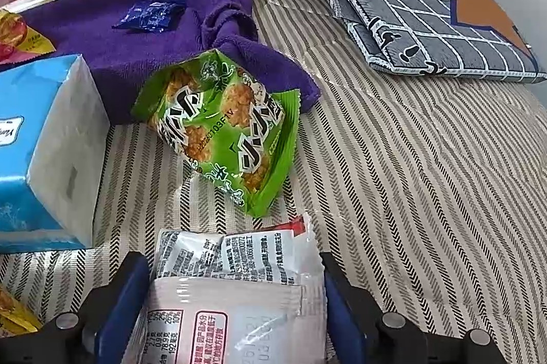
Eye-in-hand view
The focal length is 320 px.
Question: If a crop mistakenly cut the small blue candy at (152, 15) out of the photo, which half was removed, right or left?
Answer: Left.

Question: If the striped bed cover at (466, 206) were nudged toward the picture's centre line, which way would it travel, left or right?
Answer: Left.

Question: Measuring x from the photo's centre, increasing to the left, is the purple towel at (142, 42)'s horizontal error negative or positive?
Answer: Positive.

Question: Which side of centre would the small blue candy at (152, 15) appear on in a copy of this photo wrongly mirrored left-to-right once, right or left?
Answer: Right.

